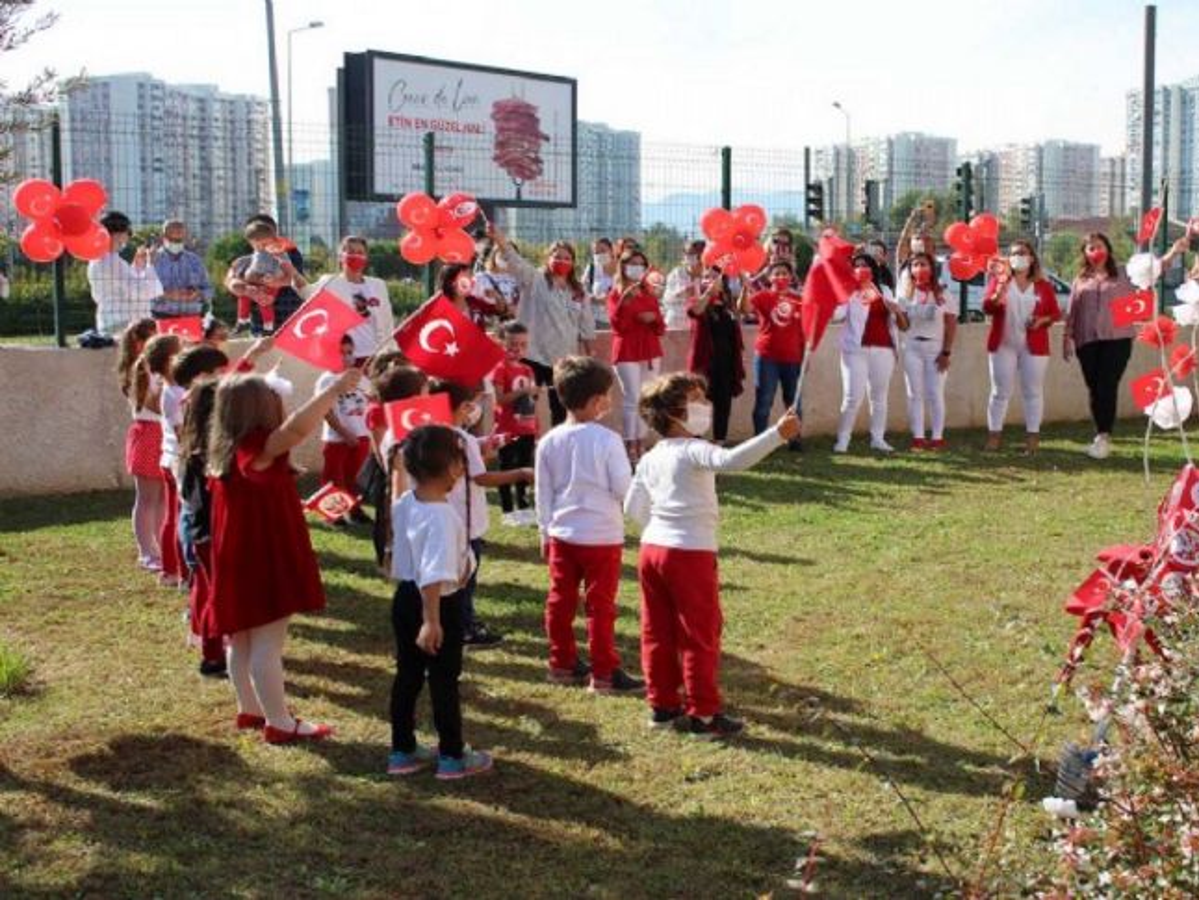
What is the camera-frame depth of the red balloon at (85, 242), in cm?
927.3
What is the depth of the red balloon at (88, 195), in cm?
930.5
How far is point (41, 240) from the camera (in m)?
9.16
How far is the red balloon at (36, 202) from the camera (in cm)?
900.8
